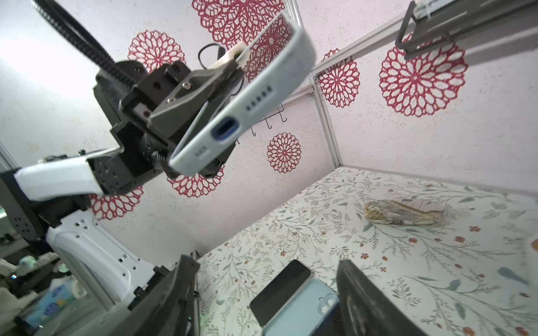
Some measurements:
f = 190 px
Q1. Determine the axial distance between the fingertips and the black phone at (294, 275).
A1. About 214 mm.

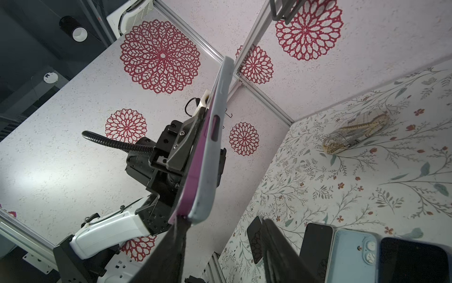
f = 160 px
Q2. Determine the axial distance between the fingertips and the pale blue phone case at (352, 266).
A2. About 83 mm.

